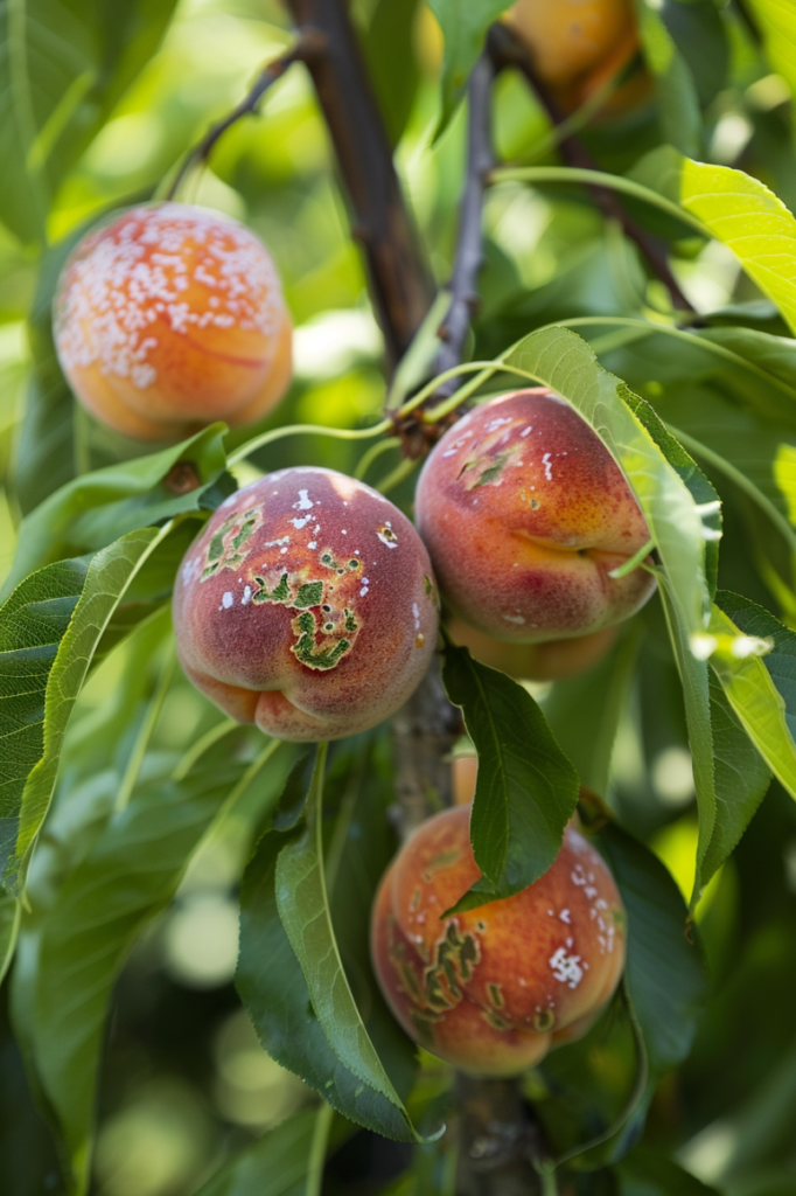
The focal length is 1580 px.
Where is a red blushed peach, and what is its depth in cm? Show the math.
Pixel: (307, 606)
Opposite edges: (302, 467), (312, 741)
Span in pixels = √((312 − 302)² + (741 − 467)²) = 274 px
True span ≈ 6.3 cm
Depth = focal length × true span / span in pixels = 1580 × 6.3 / 274 = 36.3 cm
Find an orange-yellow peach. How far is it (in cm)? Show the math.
Pixel: (495, 950)
Opposite edges: (374, 924), (616, 979)
Span in pixels = √((616 − 374)² + (979 − 924)²) = 248 px
True span ≈ 6.6 cm
Depth = focal length × true span / span in pixels = 1580 × 6.6 / 248 = 42.0 cm
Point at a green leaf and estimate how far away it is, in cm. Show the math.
Pixel: (326, 951)
Opposite edges: (318, 750), (404, 1138)
Span in pixels = √((404 − 318)² + (1138 − 750)²) = 397 px
True span ≈ 9.4 cm
Depth = focal length × true span / span in pixels = 1580 × 9.4 / 397 = 37.4 cm
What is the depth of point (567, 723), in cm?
60.0
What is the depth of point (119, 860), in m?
0.492
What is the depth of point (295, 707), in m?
0.375
